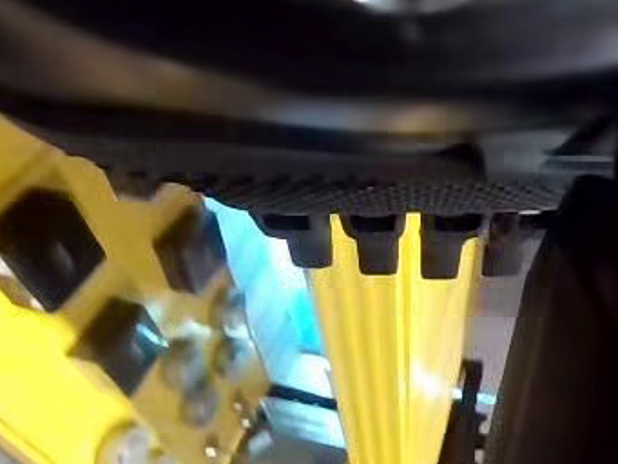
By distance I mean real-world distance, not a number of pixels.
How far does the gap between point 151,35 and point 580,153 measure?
0.04 meters

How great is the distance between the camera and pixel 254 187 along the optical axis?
0.08 meters

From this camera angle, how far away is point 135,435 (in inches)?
39.16

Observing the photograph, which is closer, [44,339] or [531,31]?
[531,31]

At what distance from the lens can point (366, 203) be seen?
83 millimetres

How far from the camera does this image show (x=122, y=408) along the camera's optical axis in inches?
37.69

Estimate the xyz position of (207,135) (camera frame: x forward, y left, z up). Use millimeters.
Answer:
(60, 10, 9)

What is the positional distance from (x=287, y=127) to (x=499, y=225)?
0.07m

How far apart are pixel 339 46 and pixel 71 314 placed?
0.88 m

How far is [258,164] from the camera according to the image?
2.60 inches

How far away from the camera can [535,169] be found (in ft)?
0.20

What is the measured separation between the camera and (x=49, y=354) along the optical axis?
0.83 metres

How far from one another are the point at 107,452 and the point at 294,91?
3.362 feet

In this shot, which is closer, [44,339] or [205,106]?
[205,106]

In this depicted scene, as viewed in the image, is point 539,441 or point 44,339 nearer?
point 539,441

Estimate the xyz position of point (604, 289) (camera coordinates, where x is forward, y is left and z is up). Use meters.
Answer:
(0.046, -0.027, -0.005)

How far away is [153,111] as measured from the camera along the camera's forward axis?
59mm

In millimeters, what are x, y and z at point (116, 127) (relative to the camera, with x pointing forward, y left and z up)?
(61, 19, 10)

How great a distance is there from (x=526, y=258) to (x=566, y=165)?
0.07 metres

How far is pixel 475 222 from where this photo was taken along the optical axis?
11.1cm

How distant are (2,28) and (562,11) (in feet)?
0.15
